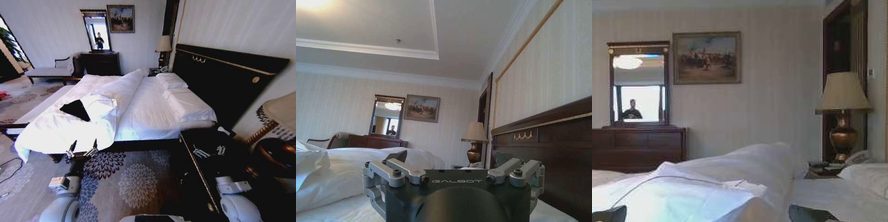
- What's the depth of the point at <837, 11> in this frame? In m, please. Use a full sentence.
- The camera's distance to the point at <837, 11> comes out to 3.78 m.
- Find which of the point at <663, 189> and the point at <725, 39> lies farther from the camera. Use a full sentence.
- In this photo, of the point at <663, 189> and the point at <725, 39>, the more distant one is the point at <725, 39>.
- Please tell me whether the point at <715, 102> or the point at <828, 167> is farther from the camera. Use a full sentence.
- Between the point at <715, 102> and the point at <828, 167>, the object deeper in the scene is the point at <715, 102>.
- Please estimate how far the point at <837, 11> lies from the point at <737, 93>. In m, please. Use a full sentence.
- The point at <737, 93> lies at a distance from the point at <837, 11> of about 1.34 m.
